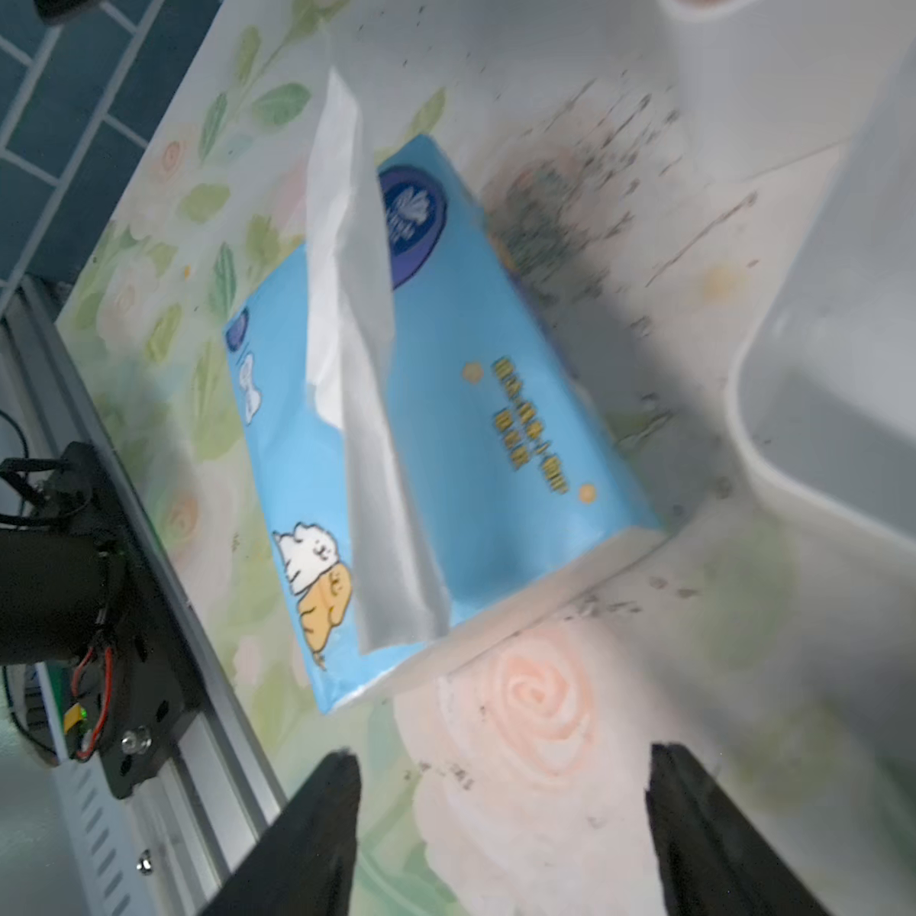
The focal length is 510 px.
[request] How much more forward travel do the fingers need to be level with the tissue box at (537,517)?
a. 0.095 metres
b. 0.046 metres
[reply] b
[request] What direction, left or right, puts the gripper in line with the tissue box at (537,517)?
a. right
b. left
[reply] a
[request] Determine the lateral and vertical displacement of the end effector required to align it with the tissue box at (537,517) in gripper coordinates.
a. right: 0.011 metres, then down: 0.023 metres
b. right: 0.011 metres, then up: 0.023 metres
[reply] b
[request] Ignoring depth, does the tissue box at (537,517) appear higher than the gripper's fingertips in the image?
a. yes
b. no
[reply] a
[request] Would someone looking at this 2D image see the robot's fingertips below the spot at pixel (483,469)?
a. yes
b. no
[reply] a
